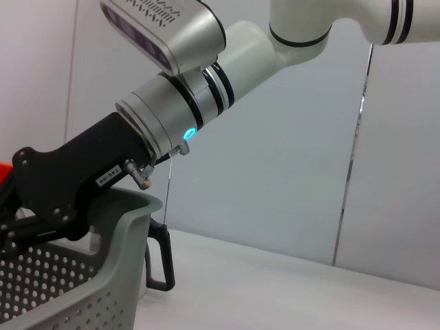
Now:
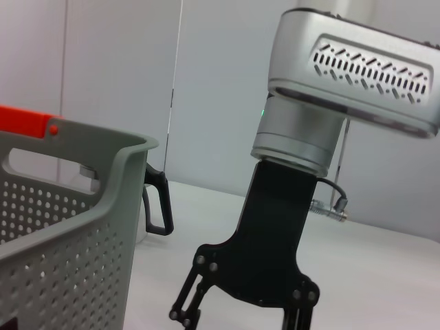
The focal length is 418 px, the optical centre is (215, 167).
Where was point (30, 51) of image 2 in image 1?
[35, 107]
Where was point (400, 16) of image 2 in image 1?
[397, 69]
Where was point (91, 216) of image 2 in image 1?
[92, 288]
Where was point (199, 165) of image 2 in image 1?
[201, 213]
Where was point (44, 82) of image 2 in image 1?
[48, 136]
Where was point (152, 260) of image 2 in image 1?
[152, 319]
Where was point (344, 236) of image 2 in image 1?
[351, 289]
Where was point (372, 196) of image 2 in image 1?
[377, 246]
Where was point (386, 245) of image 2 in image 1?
[393, 299]
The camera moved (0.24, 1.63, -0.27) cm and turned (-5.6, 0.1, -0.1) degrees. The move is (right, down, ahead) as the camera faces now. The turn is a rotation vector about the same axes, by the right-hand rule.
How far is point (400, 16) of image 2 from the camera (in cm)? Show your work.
In image 1: (397, 69)
Lens distortion: small
Without the rotation = (397, 69) rotated by (5.6, -0.1, 0.1) degrees = (401, 25)
Disparity in y = 25 - 16 = 9 px, too small to triangulate
Depth by eye ≈ 78.8 cm
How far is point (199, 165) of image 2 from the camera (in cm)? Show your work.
In image 1: (201, 213)
Lens distortion: small
Without the rotation = (201, 213) rotated by (5.6, -0.1, 0.1) degrees = (200, 172)
Disparity in y = 172 - 165 = 7 px, too small to triangulate
Depth by eye ≈ 95.4 cm
